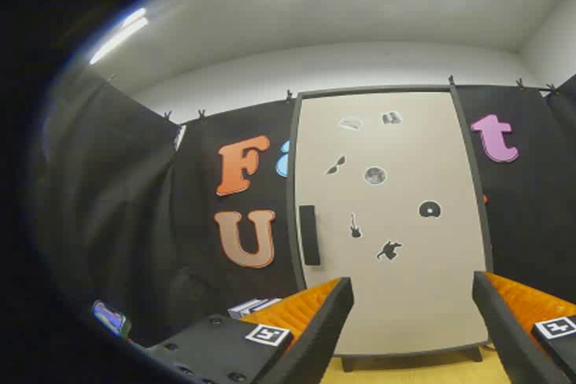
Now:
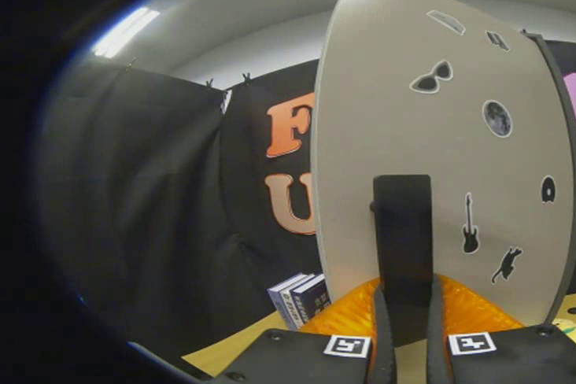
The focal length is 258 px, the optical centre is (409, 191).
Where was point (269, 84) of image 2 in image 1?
[222, 124]
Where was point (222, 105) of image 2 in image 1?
[176, 140]
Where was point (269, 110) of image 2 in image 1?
[220, 149]
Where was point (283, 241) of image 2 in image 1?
[231, 274]
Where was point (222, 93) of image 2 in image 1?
[177, 127]
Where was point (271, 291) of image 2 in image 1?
[229, 313]
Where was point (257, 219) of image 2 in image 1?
[207, 253]
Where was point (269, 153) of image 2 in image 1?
[219, 191]
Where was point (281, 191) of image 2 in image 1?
[230, 227]
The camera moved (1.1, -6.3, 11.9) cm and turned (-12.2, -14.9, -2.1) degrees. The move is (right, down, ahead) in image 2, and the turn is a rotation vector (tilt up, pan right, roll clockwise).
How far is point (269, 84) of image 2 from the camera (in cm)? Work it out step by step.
Match in image 1: (222, 124)
Lens distortion: too large to triangulate
Depth by eye ≈ 105.2 cm
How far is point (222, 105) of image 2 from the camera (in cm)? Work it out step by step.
Match in image 1: (176, 140)
Lens distortion: too large to triangulate
Depth by eye ≈ 107.4 cm
